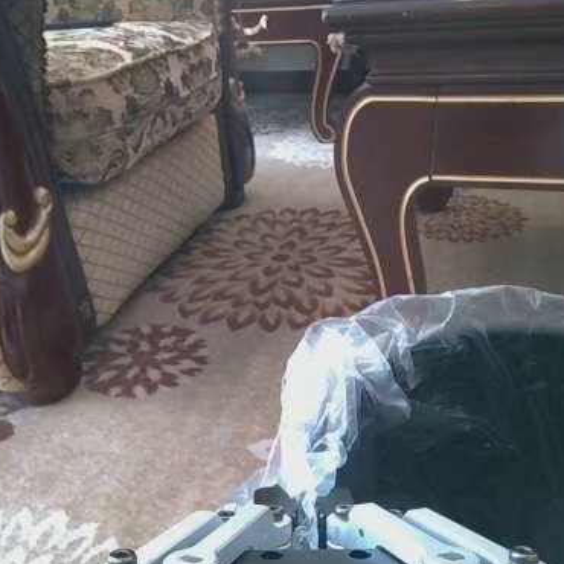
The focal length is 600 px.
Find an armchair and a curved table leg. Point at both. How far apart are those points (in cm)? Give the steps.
Armchair: at (76, 115), depth: about 84.5 cm
Curved table leg: at (384, 131), depth: about 71.9 cm
Difference across the image: about 41.7 cm
Depth difference = 84.5 - 71.9 = 12.6 cm
Distance = sqrt(difference across the image^2 + depth difference^2) = sqrt(41.7^2 + 12.6^2) = 43.6 cm
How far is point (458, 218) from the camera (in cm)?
140.2
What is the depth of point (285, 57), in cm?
255.1
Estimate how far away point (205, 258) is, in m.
1.325
